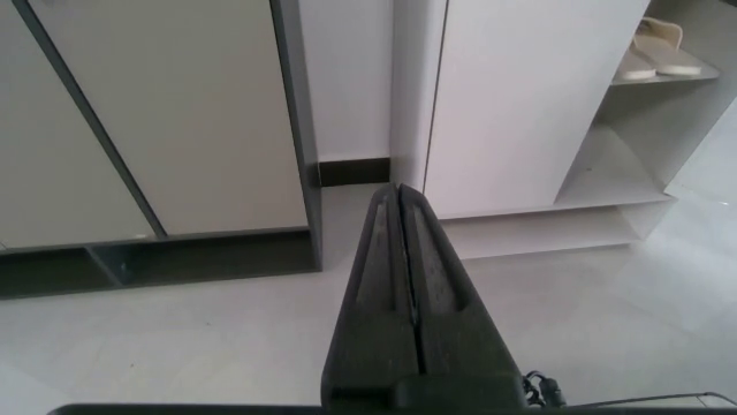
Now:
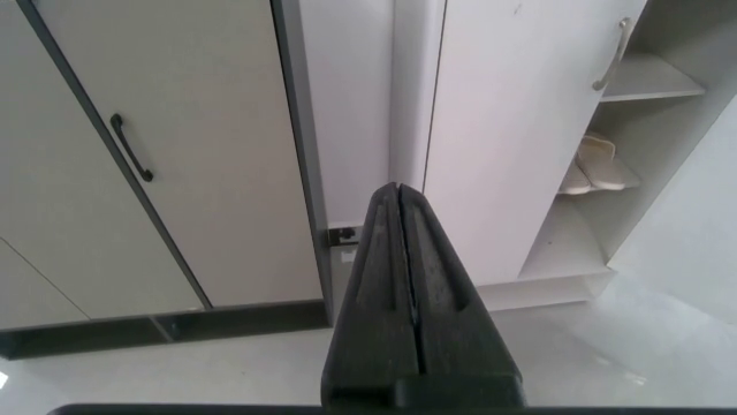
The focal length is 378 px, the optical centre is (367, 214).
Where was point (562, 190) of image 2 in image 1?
[618, 80]
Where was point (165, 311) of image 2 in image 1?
[105, 240]
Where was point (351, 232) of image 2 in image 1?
[347, 169]
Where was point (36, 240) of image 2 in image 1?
out of view
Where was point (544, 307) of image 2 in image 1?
[580, 251]
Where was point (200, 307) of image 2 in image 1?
[151, 234]
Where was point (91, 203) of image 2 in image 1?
out of view
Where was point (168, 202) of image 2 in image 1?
[82, 40]
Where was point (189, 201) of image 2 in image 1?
[113, 40]
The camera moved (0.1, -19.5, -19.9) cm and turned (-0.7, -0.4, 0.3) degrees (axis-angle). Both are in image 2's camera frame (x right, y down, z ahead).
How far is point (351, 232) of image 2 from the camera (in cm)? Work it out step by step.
Same point in image 1: (347, 169)
Lens distortion: small
Without the rotation = (347, 169) rotated by (0.7, 0.4, -0.3) degrees = (349, 164)
Shift in y = 164 - 232 = -68 px
Pixels from centre = 164 - 214 = -50 px
Depth = (focal length * move down - pixels from centre * move ahead) / shift = (378 * (-19.5) - (-50) * (-19.9)) / (-68) = (-7371 - 995) / (-68) = -8366 / (-68) = 123.0 cm
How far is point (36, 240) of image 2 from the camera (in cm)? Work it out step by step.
Same point in image 1: out of view, so can't triangulate
Depth ~ 68.2 cm
